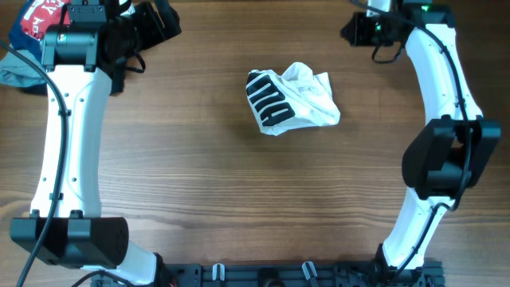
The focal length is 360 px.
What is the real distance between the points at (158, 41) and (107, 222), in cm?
31.4
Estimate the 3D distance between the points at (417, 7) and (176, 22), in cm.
39.6
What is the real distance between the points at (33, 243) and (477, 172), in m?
0.578
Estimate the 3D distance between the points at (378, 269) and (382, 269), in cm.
0.9
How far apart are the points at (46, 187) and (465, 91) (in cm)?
55.6
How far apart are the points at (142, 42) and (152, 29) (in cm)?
2.8
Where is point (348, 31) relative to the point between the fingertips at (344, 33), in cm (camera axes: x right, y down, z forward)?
0.8, -0.2, -0.4
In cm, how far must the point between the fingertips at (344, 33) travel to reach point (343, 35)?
1.8
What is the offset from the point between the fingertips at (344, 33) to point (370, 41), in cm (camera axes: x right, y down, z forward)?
3.1, 4.5, -8.9
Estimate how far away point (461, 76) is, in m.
0.527
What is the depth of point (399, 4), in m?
0.674
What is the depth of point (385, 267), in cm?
69.0
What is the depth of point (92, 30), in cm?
44.1
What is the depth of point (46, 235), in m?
0.446
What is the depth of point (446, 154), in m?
0.497
